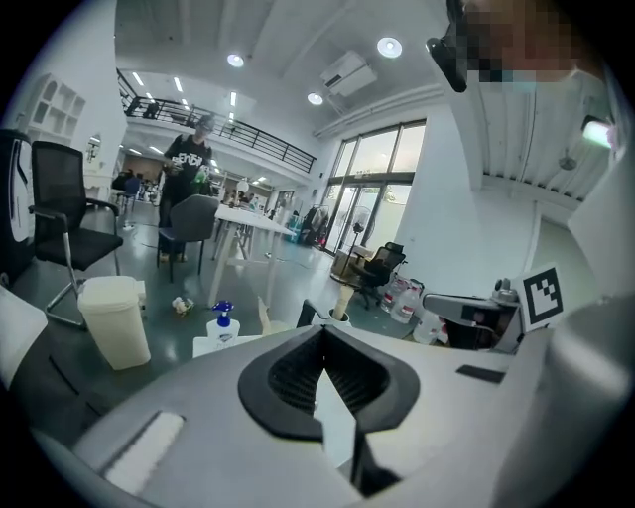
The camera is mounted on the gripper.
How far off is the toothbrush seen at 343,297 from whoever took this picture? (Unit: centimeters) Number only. 51.6
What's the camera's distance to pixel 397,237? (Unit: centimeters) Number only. 273.5
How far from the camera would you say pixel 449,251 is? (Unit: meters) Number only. 1.959
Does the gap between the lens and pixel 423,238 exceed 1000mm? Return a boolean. true
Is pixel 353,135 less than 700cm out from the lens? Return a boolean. true
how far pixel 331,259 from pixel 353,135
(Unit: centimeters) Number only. 444.9
